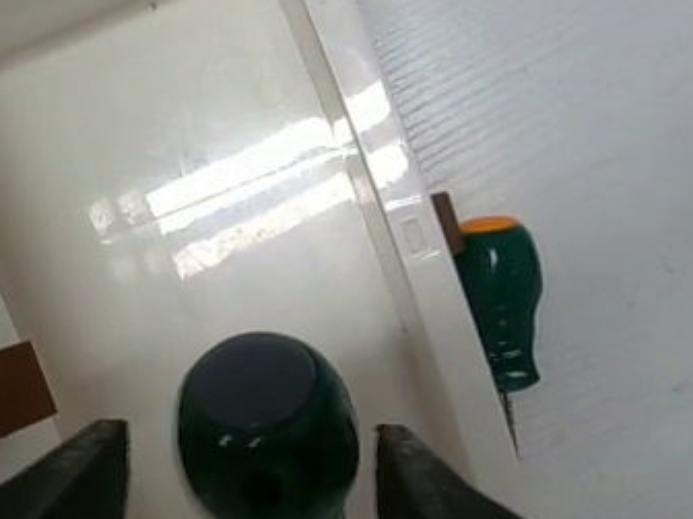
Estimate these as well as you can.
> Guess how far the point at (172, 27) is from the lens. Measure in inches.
12.0 inches
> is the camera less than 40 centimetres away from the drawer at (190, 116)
yes
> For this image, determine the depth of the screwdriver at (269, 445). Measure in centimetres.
15.2 centimetres
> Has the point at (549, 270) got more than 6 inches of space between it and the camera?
yes
